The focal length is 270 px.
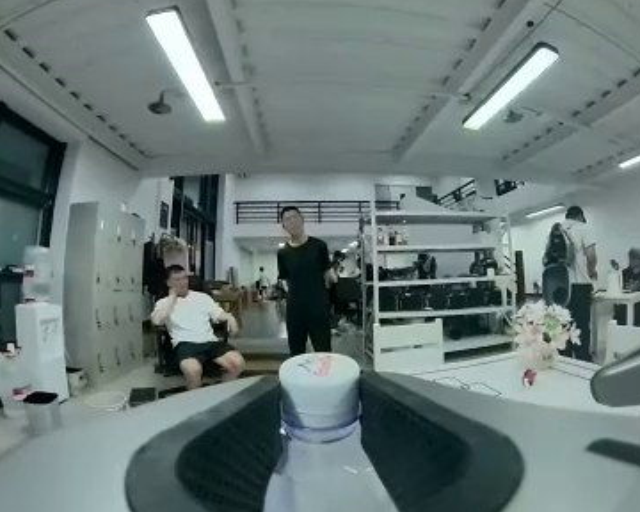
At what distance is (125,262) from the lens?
8.601 ft

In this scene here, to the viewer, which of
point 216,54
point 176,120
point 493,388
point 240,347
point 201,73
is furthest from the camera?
point 240,347

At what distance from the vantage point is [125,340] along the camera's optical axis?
2.54m

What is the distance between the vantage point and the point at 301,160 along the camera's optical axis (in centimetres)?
357.3

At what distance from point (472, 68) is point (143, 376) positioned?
4305 mm

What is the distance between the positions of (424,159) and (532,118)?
1.59 metres

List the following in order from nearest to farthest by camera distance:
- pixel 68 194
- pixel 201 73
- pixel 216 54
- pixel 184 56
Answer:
pixel 184 56, pixel 201 73, pixel 216 54, pixel 68 194

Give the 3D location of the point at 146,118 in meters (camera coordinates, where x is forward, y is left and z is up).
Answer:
(2.531, 2.003, 1.576)

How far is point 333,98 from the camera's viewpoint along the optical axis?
248.4 centimetres

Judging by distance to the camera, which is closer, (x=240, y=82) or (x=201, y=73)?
(x=201, y=73)

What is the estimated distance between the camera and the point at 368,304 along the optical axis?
3.60 meters

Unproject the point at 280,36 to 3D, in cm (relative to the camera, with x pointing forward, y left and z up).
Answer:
(164.5, 29.8, 165.8)

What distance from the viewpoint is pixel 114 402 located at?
4.574 feet

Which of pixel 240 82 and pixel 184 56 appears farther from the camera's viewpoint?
pixel 240 82

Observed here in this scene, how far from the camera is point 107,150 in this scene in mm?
2678

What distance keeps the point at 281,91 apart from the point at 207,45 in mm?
843

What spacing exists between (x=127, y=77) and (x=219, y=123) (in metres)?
1.17

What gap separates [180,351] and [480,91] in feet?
12.02

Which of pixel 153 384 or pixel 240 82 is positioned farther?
pixel 153 384

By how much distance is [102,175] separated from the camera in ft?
8.66

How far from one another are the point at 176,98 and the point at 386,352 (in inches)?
115.57

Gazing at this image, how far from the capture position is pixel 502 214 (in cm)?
322.9

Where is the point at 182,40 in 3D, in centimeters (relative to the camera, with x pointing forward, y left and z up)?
(121.6, 82.9, 129.5)
